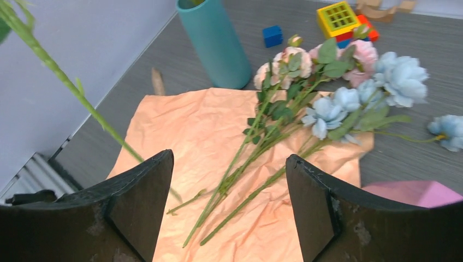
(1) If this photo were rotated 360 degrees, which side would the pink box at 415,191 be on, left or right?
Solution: right
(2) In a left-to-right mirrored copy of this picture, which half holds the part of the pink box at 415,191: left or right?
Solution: left
